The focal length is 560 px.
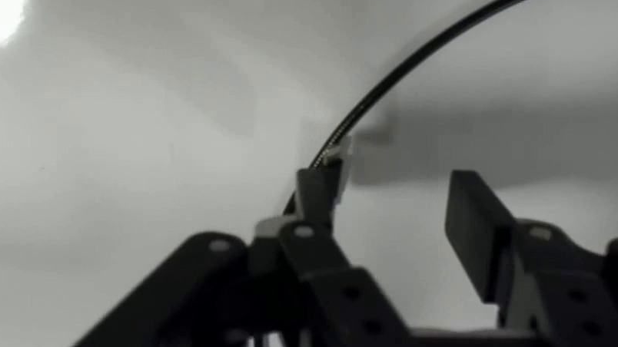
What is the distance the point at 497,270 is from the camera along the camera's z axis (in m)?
0.140

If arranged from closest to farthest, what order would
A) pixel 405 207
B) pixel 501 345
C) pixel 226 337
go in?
pixel 501 345 → pixel 226 337 → pixel 405 207

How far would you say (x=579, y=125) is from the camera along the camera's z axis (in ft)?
0.622

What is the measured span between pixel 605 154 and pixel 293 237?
0.126 m

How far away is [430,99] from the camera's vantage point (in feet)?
0.613

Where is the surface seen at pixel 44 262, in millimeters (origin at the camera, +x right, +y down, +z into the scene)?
(-100, 34, 214)

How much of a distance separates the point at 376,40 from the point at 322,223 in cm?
7.3

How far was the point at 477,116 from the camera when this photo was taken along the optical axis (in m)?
0.189

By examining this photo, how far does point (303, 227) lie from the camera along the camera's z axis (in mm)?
128

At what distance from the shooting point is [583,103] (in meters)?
0.187

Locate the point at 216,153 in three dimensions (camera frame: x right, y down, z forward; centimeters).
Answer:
(-3.2, -0.7, 19.5)

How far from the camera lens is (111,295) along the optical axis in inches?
8.64

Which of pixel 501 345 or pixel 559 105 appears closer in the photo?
pixel 501 345

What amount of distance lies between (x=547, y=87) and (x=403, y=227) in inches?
2.67

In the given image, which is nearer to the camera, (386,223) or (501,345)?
(501,345)

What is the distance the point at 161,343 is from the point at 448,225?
110 millimetres

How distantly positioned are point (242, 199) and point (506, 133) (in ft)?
0.307

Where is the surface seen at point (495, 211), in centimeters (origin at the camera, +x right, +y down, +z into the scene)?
(4.6, 0.9, 14.3)

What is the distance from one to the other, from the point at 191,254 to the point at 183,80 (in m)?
0.086

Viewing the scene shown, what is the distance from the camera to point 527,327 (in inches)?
4.25

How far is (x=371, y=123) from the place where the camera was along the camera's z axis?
19.0 cm

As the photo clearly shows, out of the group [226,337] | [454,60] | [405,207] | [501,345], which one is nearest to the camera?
[501,345]

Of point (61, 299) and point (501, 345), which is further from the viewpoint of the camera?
point (61, 299)
